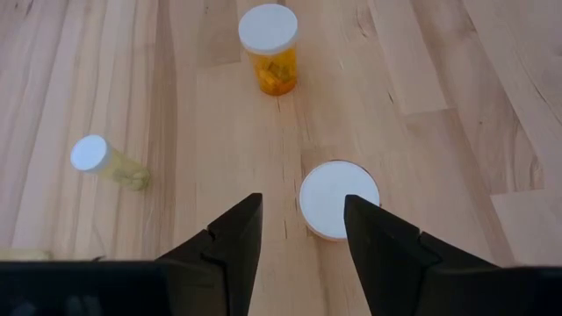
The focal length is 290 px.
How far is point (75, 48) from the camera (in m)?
0.315
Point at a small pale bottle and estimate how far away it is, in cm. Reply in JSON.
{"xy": [97, 158], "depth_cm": 19.1}
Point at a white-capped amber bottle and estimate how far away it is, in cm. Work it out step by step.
Location: (268, 26)
Opposite edges: (246, 50), (294, 50)
Apparent size = 294 - 246 = 48 px
Actual size: about 3.7 cm
Depth = focal length * actual size / apparent size = 290 * 3.7 / 48 = 22.4 cm
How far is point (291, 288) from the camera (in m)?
0.208
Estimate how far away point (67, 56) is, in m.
0.312
